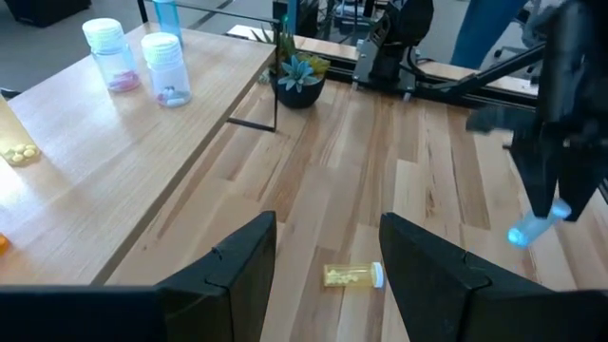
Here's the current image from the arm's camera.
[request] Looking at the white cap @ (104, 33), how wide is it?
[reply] It measures about 0.032 m.
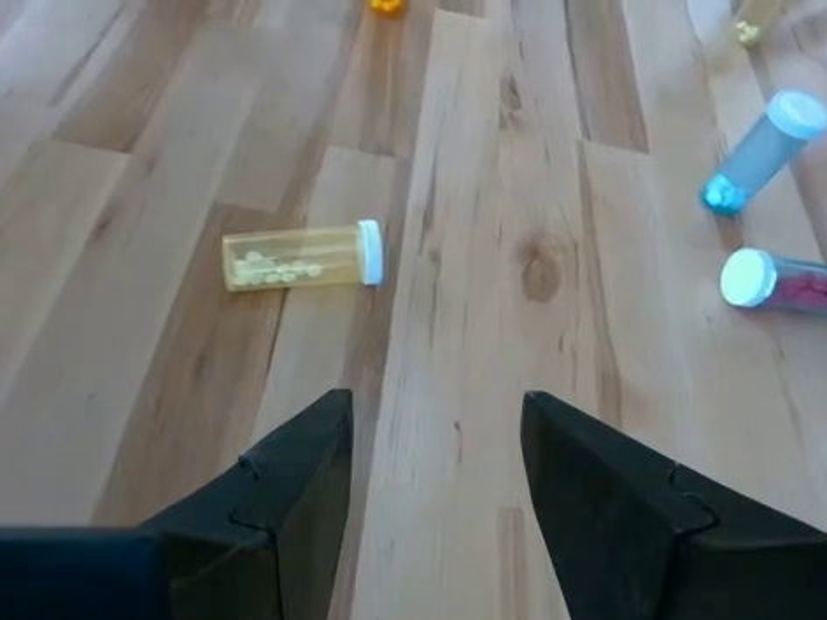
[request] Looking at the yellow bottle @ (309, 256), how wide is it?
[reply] It measures about 0.024 m.
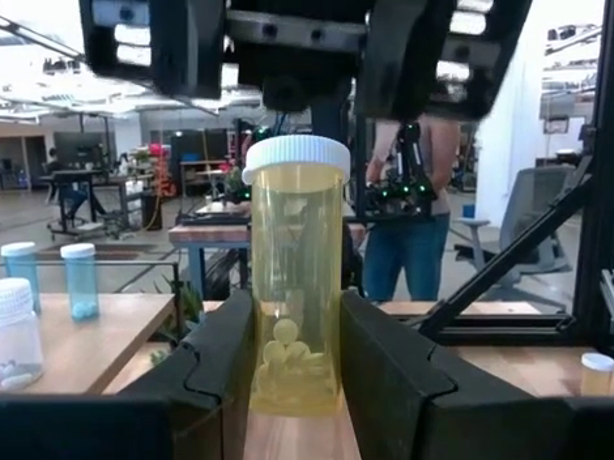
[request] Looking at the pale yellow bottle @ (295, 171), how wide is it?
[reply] It measures about 0.021 m.
